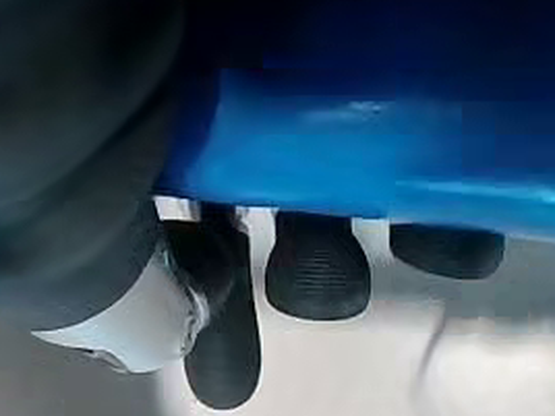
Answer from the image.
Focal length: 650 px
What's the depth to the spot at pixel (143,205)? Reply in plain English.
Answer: 0.078 m from the camera.
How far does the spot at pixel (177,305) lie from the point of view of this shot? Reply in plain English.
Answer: I'd say 0.099 m.
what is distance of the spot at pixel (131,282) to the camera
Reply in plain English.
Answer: 0.082 m or so.
